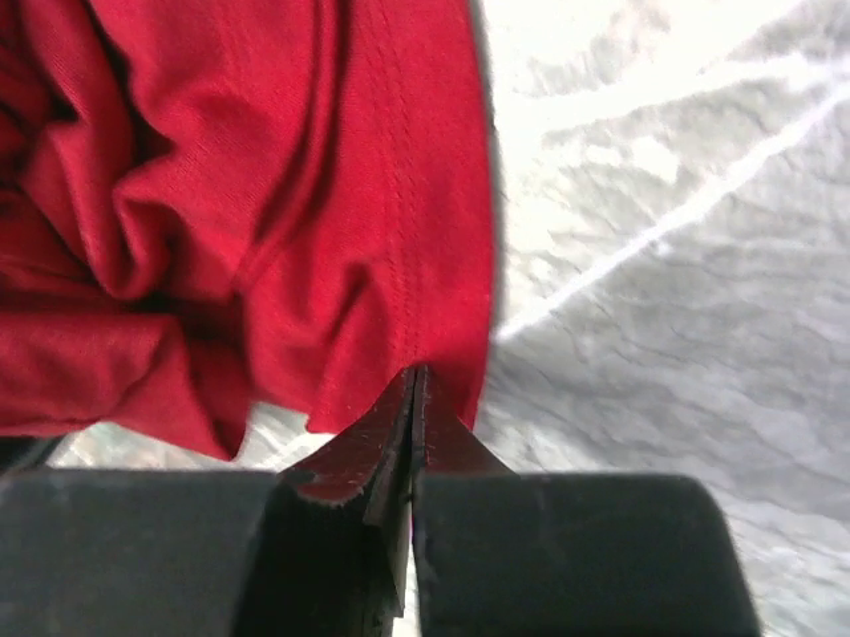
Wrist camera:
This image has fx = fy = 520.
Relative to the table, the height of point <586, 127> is 0 centimeters.
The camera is 11 centimeters above the table.
